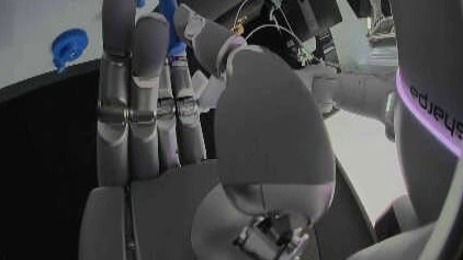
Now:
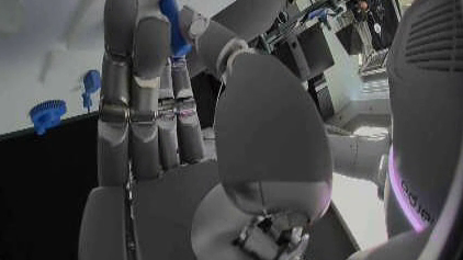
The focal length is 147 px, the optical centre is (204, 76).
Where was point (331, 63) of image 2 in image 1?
[339, 19]
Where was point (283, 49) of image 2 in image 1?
[291, 6]
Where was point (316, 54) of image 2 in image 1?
[324, 9]
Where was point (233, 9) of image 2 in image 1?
out of view
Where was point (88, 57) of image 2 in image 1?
out of view
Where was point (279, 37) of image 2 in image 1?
out of view
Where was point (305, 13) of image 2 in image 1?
out of view
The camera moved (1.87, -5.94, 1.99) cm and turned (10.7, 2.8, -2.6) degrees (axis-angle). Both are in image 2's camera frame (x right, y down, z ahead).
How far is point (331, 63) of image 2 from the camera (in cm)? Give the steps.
In image 1: (339, 19)
Lens distortion: too large to triangulate
Estimated depth ≈ 85.4 cm
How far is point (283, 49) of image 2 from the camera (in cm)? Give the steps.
In image 1: (291, 6)
Lens distortion: too large to triangulate
Estimated depth ≈ 104.9 cm
